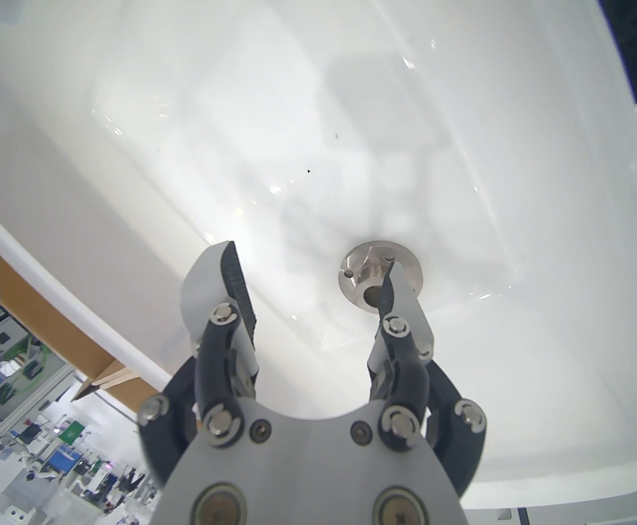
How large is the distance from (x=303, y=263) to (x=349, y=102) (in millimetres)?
105

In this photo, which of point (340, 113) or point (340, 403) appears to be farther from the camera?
point (340, 403)

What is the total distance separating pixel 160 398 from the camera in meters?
0.072

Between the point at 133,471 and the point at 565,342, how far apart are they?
6998 millimetres

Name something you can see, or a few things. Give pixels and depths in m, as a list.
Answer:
- small metal flanged hub (358,276): 0.152 m
- white tray (348,125): 0.124 m

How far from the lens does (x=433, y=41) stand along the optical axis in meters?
0.097

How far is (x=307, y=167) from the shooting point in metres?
0.142

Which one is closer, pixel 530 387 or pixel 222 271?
pixel 222 271

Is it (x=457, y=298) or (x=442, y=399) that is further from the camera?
(x=457, y=298)

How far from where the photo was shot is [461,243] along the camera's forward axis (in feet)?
0.461

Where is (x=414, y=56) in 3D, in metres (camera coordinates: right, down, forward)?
(0.047, -0.095, 0.102)

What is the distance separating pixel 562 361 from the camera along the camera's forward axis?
0.528 ft

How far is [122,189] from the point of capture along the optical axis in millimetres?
188

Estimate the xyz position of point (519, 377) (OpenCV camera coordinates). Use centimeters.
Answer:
(16.8, 9.0, 18.1)

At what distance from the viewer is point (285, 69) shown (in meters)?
0.119

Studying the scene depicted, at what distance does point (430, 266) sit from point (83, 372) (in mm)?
430

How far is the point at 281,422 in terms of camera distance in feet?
0.198

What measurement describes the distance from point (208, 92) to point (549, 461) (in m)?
0.466
